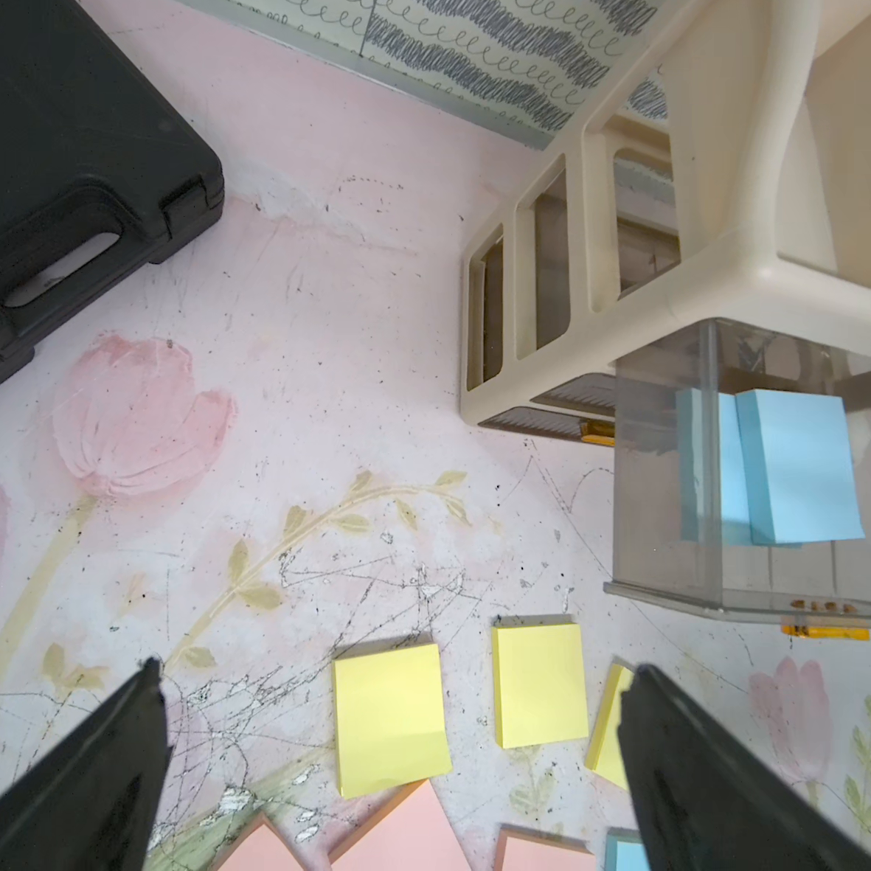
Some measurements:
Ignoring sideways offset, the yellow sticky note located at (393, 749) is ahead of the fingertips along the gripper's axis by 14.2 cm.
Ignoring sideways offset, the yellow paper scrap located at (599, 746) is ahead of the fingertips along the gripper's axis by 17.3 cm.
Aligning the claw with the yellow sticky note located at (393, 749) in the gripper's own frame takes 0.1 cm left and 25.1 cm down.
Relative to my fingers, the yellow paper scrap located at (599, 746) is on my right.
